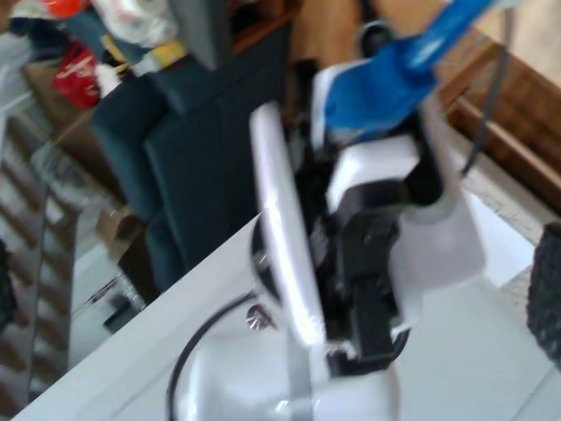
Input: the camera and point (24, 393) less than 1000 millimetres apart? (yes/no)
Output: No.
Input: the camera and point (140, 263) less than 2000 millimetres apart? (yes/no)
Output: No.
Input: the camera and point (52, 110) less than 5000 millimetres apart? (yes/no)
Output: Yes.
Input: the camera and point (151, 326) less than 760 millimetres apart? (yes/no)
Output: No.
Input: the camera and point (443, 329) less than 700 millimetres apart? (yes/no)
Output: No.
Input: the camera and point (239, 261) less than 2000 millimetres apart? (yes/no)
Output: Yes.
